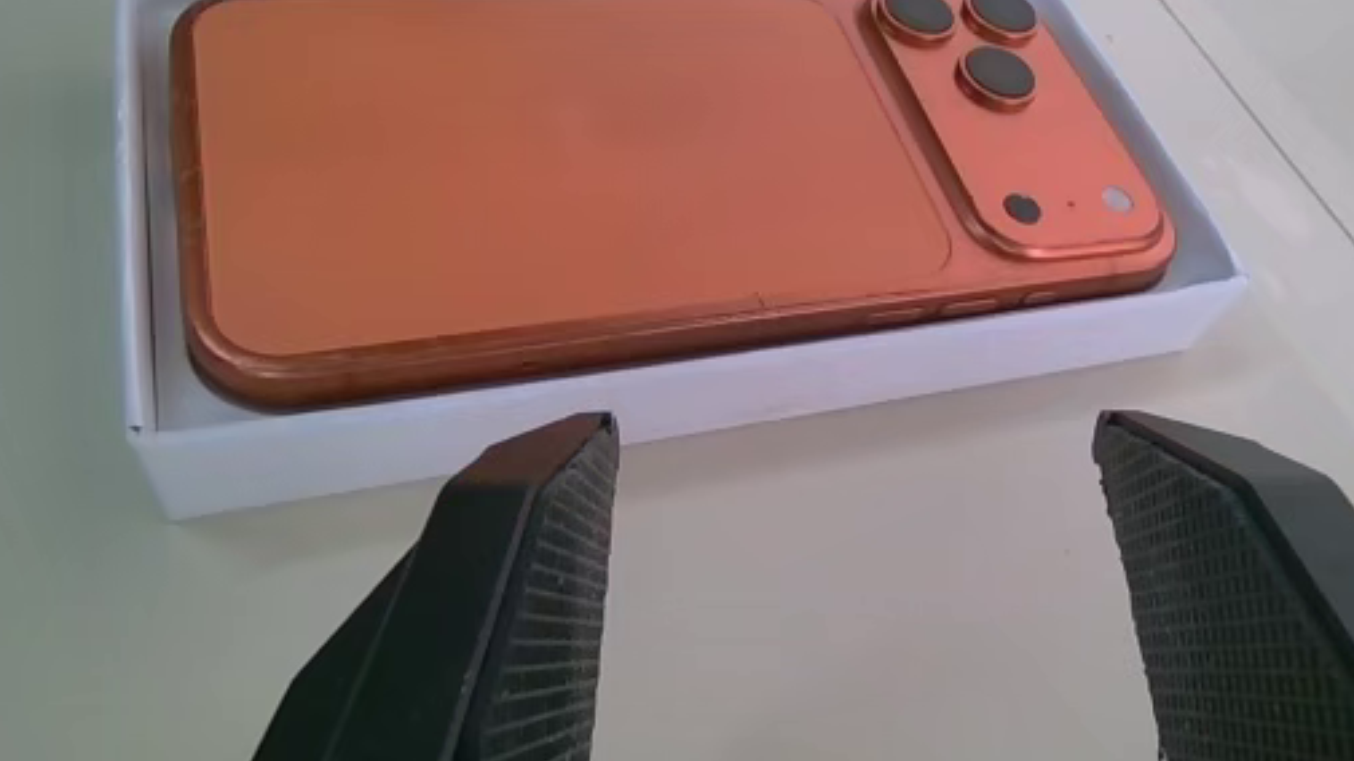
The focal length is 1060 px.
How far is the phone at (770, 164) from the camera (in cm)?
18.9
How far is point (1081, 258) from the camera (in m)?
0.193
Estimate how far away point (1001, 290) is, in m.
0.185
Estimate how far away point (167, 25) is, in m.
0.178
